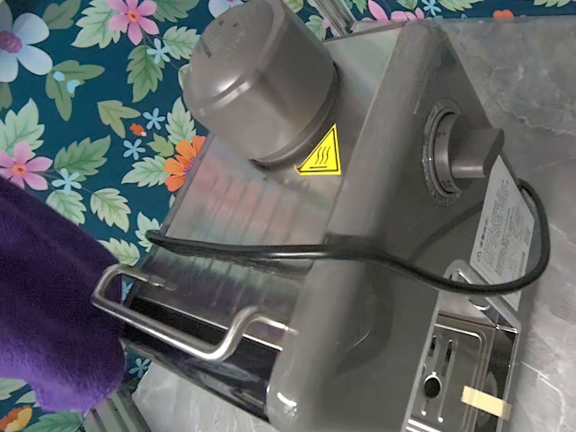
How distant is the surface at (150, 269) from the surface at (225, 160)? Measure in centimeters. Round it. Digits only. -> 7
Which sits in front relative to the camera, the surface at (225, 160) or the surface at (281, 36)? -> surface at (281, 36)
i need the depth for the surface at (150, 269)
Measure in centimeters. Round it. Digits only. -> 27
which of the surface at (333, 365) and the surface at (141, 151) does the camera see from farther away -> surface at (141, 151)
